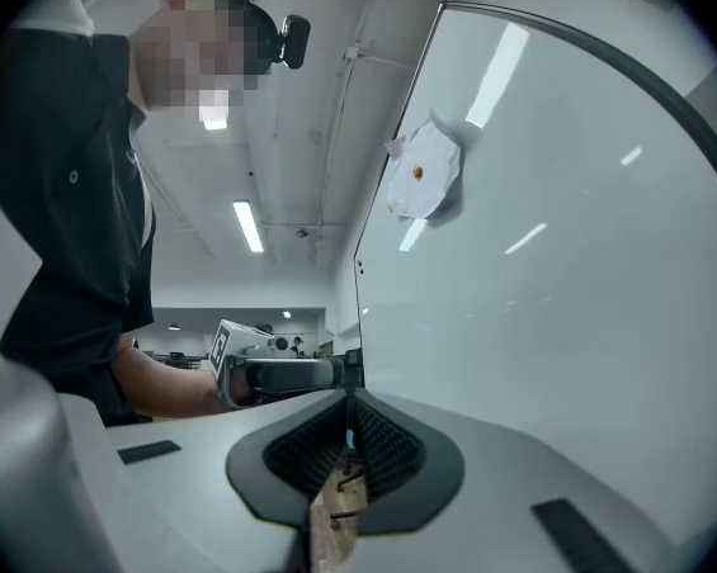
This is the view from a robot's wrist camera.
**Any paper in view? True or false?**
true

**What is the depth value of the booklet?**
I can't answer that: there isn't a booklet in the photo.

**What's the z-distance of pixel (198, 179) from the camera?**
approx. 2.018 metres

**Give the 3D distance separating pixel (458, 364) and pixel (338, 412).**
approx. 0.281 metres

